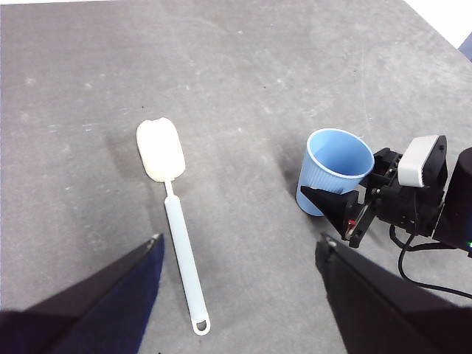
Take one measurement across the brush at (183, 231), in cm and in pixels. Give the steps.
True size ≈ 26.9 cm
Edge pixels: (152, 120), (210, 327)
Size in the image = √((210 - 152)² + (327 - 120)²) = 215 px
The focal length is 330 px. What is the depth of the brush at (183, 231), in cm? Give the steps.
Depth = focal length · true size / size in the image = 330 · 26.9 / 215 = 41.3 cm
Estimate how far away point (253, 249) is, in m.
0.440
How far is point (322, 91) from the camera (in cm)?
66.8
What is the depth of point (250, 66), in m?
0.663
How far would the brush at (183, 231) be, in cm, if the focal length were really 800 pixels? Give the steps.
Depth = focal length · true size / size in the image = 800 · 26.9 / 215 = 100.1 cm
